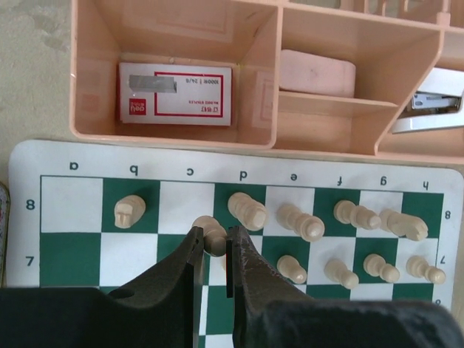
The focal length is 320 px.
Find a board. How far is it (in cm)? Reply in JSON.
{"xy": [68, 251], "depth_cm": 20.8}
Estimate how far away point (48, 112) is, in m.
0.201
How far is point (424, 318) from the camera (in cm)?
3.2
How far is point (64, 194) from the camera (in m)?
0.205
